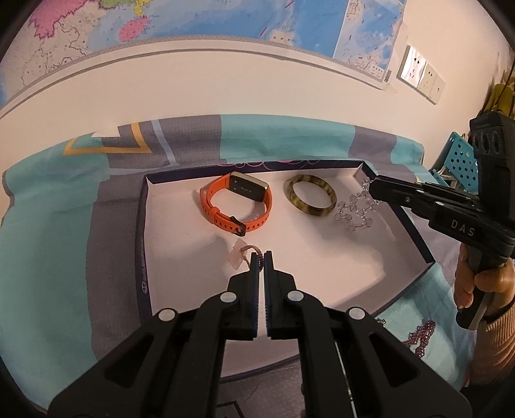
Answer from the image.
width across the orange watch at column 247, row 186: 6.8 cm
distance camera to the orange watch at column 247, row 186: 20.5 cm
